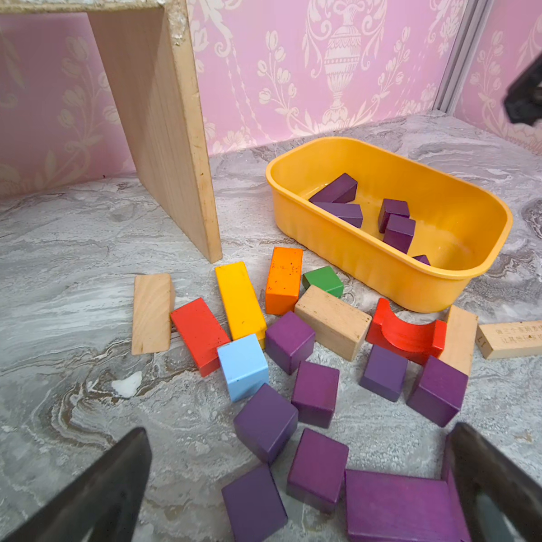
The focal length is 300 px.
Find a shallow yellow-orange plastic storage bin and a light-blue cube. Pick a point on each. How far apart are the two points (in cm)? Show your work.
Shallow yellow-orange plastic storage bin: at (462, 217), depth ≈ 35.5 cm
Light-blue cube: at (242, 358), depth ≈ 22.0 cm
Gap in the image plane ≈ 25.8 cm
Depth gap = 35.5 − 22.0 = 13.5 cm
Distance = √(gap in the image plane² + depth gap²) = √(25.8² + 13.5²) = 29.1 cm
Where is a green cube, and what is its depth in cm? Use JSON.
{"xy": [320, 277], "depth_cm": 30.0}
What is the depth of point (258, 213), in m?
0.39
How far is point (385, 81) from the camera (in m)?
0.64
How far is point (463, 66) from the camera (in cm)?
68.6
